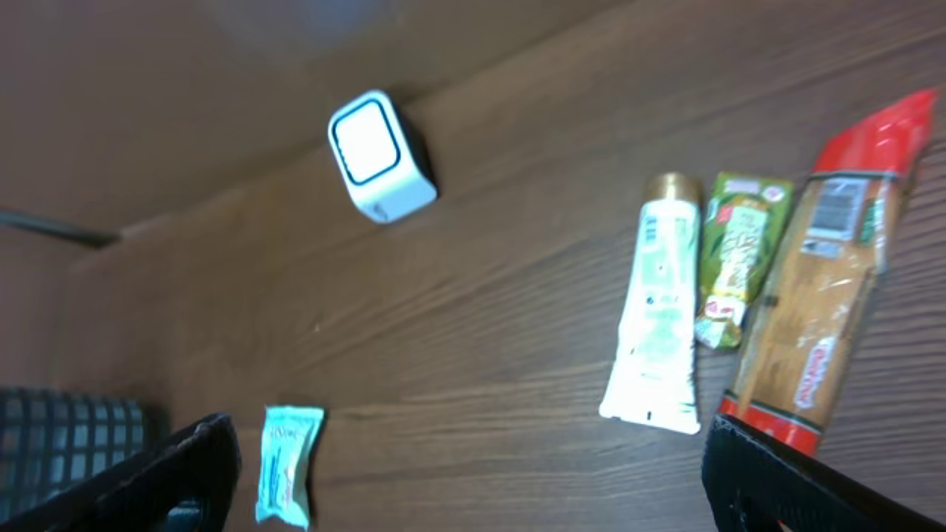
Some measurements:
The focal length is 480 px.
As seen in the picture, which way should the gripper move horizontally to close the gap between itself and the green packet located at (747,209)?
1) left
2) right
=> 2
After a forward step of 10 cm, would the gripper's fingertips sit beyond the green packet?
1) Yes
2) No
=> 2
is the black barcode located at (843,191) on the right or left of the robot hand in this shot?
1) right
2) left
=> 1
